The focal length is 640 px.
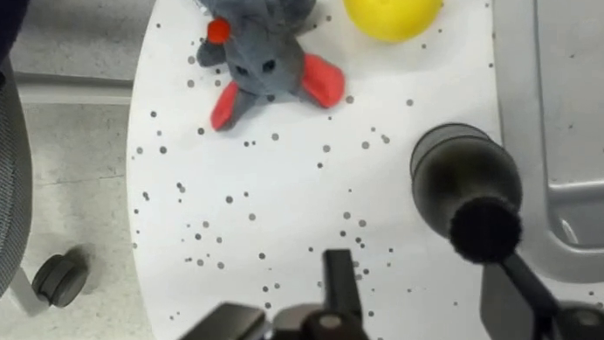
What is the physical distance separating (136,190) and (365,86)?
0.111m

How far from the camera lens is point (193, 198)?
0.280 metres

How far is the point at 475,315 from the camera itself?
0.264 meters

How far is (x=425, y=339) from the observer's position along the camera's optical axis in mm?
270

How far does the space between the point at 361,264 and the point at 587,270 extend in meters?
0.090

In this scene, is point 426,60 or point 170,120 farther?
point 170,120

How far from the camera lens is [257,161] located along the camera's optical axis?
272 millimetres

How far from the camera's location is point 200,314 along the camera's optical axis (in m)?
0.289

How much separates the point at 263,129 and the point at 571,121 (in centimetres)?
15.1

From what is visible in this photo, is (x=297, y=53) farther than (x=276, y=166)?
No

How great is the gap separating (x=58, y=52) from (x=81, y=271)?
30.8 centimetres

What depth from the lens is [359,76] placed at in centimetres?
25.8

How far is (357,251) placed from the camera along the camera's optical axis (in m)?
0.269

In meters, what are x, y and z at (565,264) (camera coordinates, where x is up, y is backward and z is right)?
(-0.038, -0.250, 0.105)

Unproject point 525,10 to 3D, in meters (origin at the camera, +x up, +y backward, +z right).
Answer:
(0.059, -0.240, 0.083)

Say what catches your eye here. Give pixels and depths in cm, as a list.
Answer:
- grey plush mouse (263, 36): 22.5 cm

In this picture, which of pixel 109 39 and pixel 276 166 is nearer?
pixel 276 166

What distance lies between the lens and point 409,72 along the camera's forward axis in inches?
9.98
